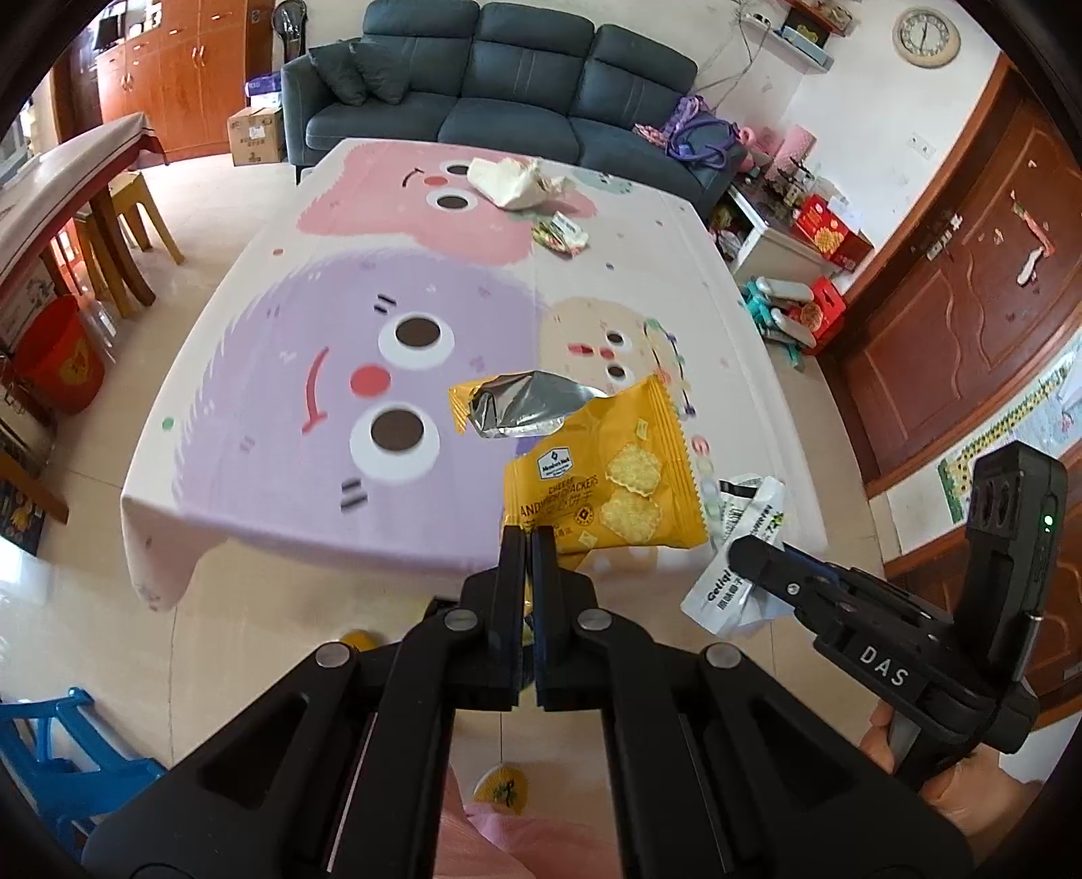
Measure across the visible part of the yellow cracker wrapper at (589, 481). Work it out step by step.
True span: about 6.5 cm
Edge pixels: (504, 503), (687, 457)
Span in the image = sqrt((687 - 504)^2 + (503 - 457)^2) = 189 px
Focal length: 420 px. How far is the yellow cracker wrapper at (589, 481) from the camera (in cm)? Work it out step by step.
Distance from the camera = focal length * true span / span in the image = 420 * 6.5 / 189 = 14.4 cm
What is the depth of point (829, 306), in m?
1.65
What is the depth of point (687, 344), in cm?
44.6
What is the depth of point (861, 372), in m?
1.71
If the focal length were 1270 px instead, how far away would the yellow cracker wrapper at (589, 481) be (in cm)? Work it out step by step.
Distance from the camera = focal length * true span / span in the image = 1270 * 6.5 / 189 = 43.7 cm
